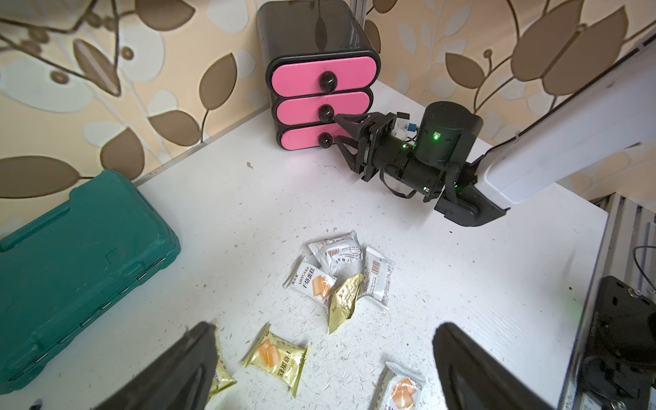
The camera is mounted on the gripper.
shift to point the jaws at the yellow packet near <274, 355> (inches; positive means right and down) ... [-2.7, 8.2]
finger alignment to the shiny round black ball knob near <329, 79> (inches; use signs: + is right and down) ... [0.2, -3.5]
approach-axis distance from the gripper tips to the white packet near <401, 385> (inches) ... 4.1
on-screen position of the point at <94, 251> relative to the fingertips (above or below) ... above
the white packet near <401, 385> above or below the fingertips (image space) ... below
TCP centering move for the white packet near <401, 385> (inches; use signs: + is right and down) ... [3.9, 9.7]
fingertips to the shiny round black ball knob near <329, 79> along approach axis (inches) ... 14.4
